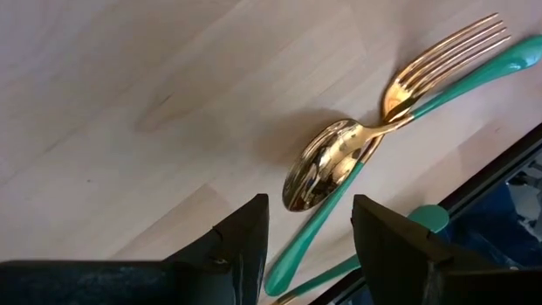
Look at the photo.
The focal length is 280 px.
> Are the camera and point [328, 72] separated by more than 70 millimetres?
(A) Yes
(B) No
A
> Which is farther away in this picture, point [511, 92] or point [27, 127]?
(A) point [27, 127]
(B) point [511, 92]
B
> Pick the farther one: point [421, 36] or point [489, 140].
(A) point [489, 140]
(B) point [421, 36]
A
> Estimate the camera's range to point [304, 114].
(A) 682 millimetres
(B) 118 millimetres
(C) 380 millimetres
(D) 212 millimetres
B
